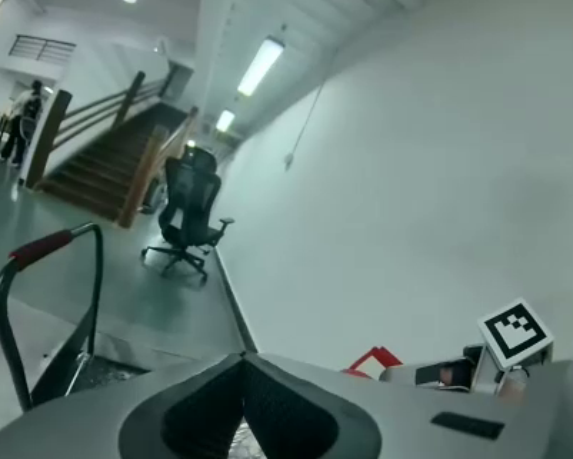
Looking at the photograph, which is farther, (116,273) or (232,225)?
(232,225)

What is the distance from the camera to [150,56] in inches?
129.13

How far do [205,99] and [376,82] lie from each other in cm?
344.4

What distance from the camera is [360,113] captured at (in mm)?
1305

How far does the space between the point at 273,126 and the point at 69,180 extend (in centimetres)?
279.2

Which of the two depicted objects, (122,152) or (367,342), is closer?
(367,342)

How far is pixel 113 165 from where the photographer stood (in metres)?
2.469

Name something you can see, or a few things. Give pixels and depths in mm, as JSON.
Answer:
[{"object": "wooden staircase", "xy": [115, 158], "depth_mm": 2569}]

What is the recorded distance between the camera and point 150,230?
236.8 cm

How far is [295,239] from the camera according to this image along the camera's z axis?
4.539ft

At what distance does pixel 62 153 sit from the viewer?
189.4 centimetres

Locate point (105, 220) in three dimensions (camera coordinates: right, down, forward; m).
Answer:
(-2.014, -0.136, 1.922)

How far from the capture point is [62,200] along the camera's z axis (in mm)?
1724

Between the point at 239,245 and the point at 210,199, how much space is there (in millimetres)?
724

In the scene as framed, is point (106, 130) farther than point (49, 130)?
Yes

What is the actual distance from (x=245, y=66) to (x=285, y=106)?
0.820 m

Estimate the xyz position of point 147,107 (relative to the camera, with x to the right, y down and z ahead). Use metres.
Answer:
(-3.078, -2.964, 4.125)

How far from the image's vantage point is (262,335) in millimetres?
1212
